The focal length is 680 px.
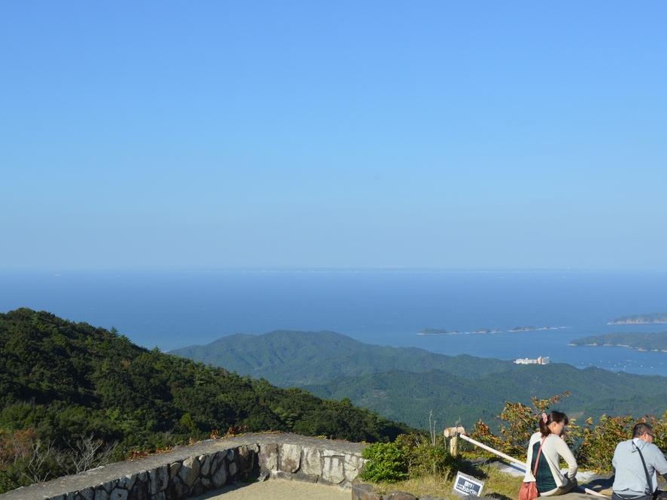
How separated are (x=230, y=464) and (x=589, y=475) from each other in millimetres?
5420

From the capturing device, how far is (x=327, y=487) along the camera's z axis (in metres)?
10.6

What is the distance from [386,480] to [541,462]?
2779 mm

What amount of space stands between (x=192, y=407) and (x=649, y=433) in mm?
19339

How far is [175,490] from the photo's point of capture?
9944 millimetres

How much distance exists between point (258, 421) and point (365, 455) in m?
14.3

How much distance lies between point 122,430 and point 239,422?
866cm

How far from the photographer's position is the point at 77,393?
21.9 m

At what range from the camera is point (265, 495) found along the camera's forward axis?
10.2m

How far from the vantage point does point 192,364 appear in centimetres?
3217

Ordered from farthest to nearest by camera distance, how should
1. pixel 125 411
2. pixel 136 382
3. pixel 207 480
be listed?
1. pixel 136 382
2. pixel 125 411
3. pixel 207 480

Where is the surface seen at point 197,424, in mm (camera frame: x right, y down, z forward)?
(-4407, 5649, 22074)

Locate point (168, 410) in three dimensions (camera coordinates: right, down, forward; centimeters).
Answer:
(-555, 540, 2289)

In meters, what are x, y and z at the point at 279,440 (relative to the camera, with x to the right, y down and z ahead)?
(-0.91, 3.19, 11.43)

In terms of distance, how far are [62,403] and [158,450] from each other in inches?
395

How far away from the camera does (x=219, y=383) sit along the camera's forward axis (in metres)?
29.2

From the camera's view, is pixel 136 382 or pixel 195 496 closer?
pixel 195 496

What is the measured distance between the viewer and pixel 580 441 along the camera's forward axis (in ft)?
52.1

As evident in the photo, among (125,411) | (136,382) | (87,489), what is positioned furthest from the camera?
(136,382)

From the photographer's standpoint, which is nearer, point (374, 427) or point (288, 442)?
point (288, 442)

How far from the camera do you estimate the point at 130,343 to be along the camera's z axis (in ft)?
112

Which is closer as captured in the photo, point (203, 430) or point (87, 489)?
point (87, 489)

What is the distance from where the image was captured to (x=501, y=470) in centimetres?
1032
